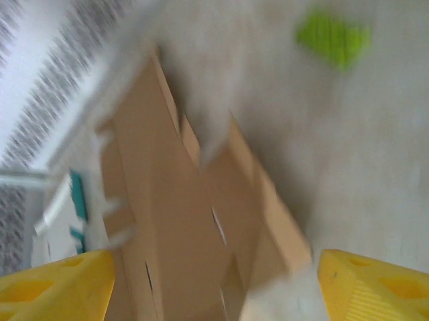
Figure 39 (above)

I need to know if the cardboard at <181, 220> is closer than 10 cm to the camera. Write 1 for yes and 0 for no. 0
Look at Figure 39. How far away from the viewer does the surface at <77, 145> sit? 62.4 cm
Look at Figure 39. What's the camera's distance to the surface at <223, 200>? 29.0 cm
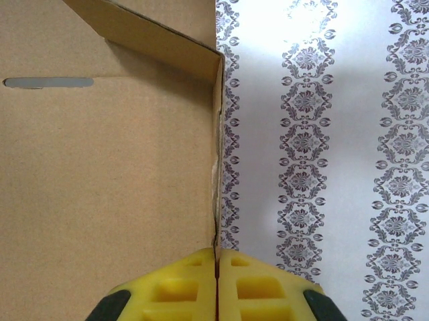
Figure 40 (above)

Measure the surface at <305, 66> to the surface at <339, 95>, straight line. 6.3 cm
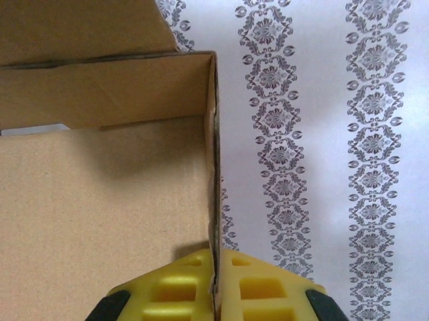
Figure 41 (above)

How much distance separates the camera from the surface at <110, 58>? 7.1 cm
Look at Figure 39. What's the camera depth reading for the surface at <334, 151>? 21.5 cm
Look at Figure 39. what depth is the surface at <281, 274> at 23.0 cm
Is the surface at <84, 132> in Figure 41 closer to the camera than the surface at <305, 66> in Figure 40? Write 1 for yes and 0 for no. 1
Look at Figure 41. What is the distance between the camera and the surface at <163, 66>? 7.6 cm
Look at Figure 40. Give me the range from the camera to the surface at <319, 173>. 39.4 cm
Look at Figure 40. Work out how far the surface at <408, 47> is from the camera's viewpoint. 33.8 cm
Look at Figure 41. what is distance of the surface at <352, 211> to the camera 43.2 cm
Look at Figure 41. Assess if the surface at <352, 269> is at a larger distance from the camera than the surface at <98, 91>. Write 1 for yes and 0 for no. 1
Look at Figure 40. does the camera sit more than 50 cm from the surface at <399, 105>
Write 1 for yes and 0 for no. 0
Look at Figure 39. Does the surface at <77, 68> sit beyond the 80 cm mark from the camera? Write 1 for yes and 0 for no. 0
